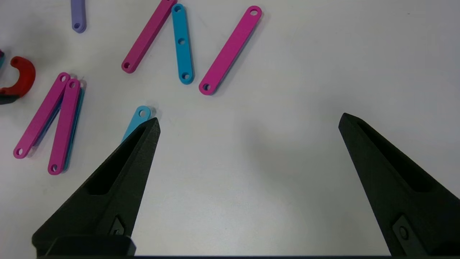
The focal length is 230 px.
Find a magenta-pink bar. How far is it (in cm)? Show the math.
Location: (64, 128)
Endpoints: (54, 174), (75, 78)
Apparent size = sqrt((75 - 54)**2 + (174 - 78)**2) = 98 px
True size ~ 12.8 cm
Depth = focal length * true size / apparent size = 230 * 12.8 / 98 = 30.0 cm
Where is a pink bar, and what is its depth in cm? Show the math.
Location: (37, 124)
Endpoints: (17, 158), (67, 74)
Apparent size = sqrt((67 - 17)**2 + (158 - 74)**2) = 98 px
True size ~ 12.9 cm
Depth = focal length * true size / apparent size = 230 * 12.9 / 98 = 30.3 cm
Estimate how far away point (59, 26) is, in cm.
35.6
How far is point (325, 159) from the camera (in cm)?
25.3
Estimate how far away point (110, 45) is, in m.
0.333
